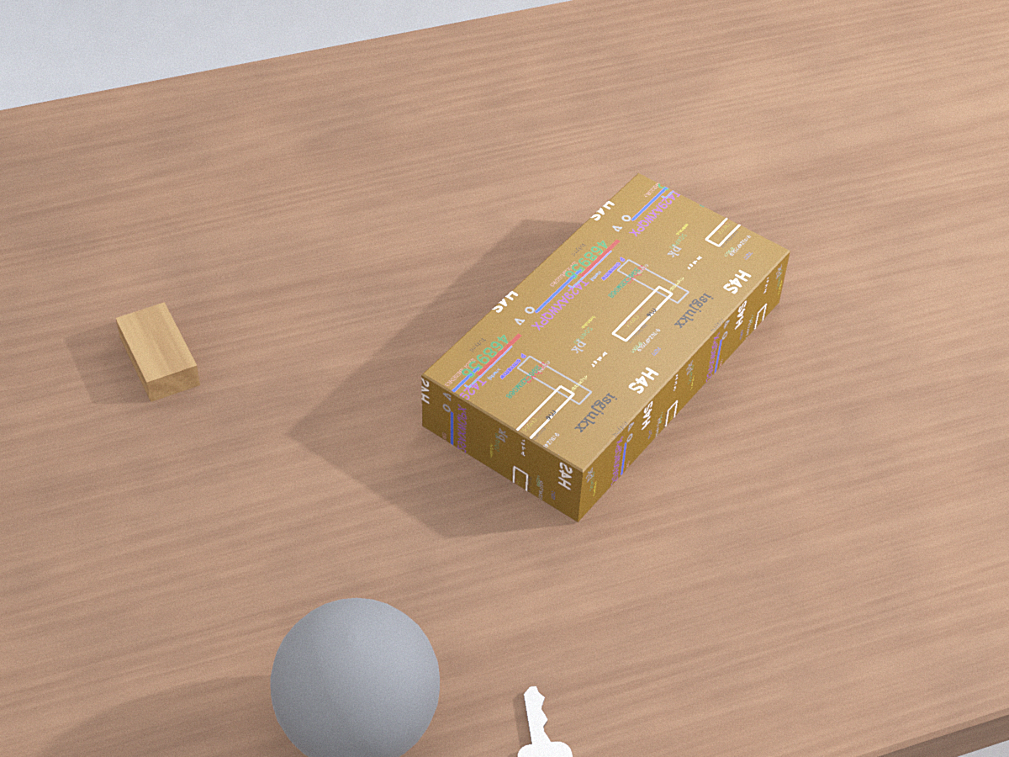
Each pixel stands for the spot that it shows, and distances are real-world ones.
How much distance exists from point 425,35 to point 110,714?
0.47 metres

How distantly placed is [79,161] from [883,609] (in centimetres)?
48.5

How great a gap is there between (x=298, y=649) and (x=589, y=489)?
0.17m

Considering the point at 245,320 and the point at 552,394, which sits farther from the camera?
the point at 245,320

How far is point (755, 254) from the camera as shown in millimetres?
819

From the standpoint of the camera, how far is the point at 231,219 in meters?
0.88

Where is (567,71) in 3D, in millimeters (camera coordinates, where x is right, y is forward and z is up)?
(36, 969, 178)

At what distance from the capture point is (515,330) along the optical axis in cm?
78.2

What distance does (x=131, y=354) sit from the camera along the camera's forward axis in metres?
0.80

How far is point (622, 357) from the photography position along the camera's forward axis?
2.534ft

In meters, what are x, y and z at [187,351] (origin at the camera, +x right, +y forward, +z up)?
(-0.151, 0.800, 0.013)

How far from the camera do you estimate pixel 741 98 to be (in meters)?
0.96

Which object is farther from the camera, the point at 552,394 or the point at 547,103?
the point at 547,103

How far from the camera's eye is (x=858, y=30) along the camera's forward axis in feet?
3.29

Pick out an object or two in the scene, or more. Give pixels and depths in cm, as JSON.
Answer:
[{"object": "box", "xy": [603, 344], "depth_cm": 77.8}]

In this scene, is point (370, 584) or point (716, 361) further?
point (716, 361)

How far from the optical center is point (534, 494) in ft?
2.51
